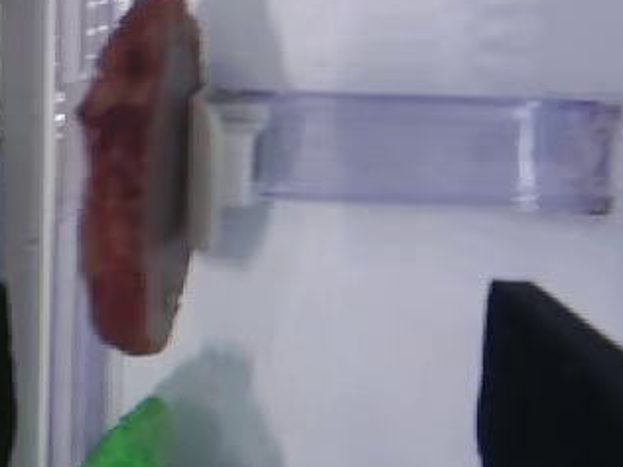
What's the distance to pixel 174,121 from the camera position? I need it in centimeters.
22.8 cm
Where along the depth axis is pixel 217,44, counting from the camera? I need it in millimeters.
287 mm
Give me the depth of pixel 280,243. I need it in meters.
0.301 m
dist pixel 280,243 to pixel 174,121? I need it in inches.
3.2 in
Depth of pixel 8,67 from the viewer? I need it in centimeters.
29.0 cm
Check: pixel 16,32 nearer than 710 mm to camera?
yes
